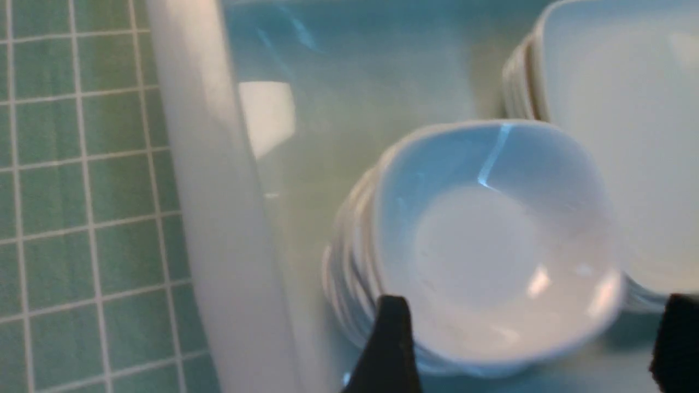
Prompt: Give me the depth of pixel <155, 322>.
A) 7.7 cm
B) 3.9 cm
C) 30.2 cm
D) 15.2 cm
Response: C) 30.2 cm

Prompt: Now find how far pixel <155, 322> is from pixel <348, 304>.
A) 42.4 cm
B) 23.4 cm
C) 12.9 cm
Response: C) 12.9 cm

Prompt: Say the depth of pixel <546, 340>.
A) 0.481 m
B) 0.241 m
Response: B) 0.241 m

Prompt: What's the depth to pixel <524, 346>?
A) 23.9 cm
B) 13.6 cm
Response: A) 23.9 cm

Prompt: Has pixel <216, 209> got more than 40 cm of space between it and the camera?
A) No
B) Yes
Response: A) No

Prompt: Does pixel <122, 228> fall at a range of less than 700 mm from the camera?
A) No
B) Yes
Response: B) Yes

